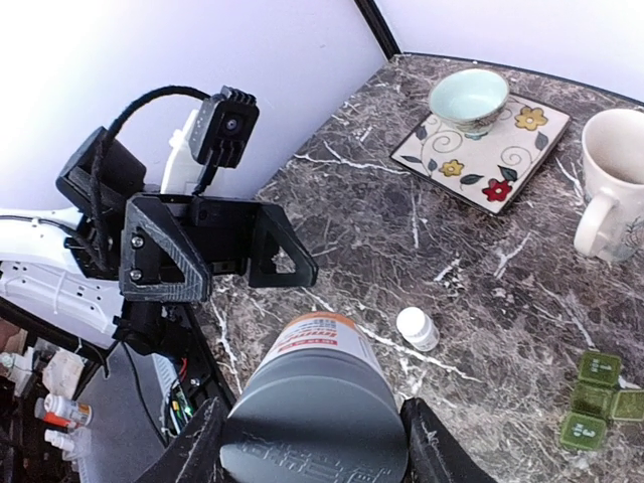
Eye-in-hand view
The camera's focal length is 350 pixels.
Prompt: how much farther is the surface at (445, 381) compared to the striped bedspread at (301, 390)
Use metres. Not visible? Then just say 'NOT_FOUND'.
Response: NOT_FOUND

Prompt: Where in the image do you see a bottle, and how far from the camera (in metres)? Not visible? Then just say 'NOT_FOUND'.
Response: (318, 387), 0.08 m

